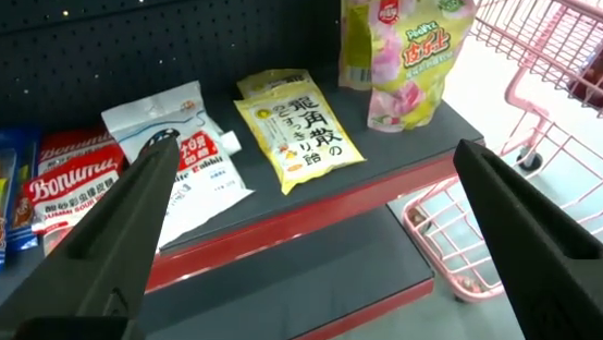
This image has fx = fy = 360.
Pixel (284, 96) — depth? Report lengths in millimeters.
581 mm, roughly.

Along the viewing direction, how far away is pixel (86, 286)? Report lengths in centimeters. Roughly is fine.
Somewhere near 7 cm.

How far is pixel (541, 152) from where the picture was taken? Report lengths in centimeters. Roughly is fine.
It's 125 cm away.

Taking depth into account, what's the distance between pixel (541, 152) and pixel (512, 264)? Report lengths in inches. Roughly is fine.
I'd say 55 in.

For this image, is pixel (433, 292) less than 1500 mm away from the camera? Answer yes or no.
yes

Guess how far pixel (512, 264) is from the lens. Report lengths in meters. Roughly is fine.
Close to 0.10 m.

